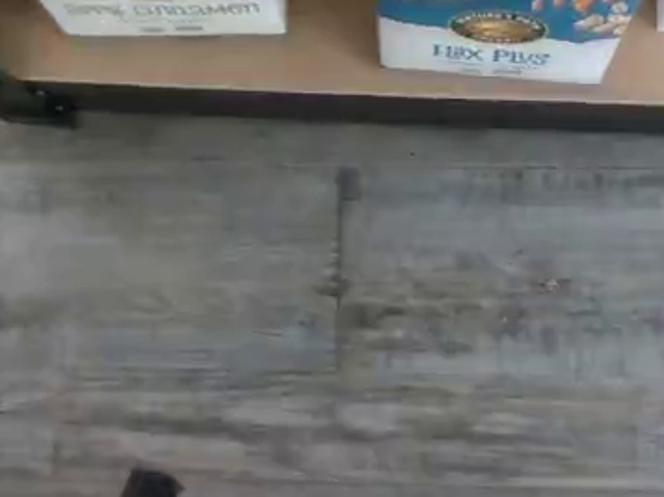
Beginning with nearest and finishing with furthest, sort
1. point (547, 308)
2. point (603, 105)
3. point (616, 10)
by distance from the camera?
1. point (616, 10)
2. point (603, 105)
3. point (547, 308)

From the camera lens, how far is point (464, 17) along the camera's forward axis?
563 millimetres

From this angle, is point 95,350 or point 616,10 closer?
point 616,10

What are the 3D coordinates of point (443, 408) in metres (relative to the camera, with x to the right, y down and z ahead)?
(0.071, 0.101, 0.704)

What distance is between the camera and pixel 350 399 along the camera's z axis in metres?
0.710

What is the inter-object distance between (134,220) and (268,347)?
120mm

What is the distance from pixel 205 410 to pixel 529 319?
0.706 ft

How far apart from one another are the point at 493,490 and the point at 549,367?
0.086 metres

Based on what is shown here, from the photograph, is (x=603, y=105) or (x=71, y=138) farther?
(x=71, y=138)

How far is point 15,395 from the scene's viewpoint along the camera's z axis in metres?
0.728

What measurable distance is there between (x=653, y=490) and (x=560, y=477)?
0.059 metres

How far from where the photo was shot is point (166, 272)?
731 mm

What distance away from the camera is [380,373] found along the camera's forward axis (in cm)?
71.1

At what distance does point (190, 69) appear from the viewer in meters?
0.665

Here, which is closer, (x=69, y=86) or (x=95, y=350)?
(x=69, y=86)

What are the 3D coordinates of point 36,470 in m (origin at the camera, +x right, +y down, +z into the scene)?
(-0.189, 0.142, 0.721)

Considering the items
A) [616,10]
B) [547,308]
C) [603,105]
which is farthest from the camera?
[547,308]

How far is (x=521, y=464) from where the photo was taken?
2.284 feet

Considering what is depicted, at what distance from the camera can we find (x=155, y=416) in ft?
2.359

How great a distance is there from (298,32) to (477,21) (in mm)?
133

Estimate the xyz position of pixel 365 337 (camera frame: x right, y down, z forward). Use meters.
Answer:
(0.021, 0.057, 0.714)

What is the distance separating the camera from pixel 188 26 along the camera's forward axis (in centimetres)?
64.2

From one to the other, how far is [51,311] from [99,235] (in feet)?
0.190
